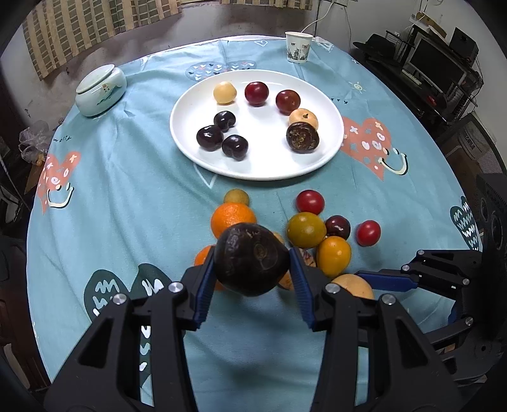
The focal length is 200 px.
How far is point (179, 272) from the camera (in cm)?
18.5
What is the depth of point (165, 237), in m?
0.201
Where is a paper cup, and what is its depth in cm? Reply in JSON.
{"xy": [298, 42], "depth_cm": 34.7}
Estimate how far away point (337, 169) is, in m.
0.252
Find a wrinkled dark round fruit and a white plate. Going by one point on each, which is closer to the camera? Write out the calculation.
Wrinkled dark round fruit: at (252, 260), depth ≈ 9.9 cm
White plate: at (270, 159), depth ≈ 24.7 cm
Depths: 9.9 < 24.7
Closer to the camera: wrinkled dark round fruit
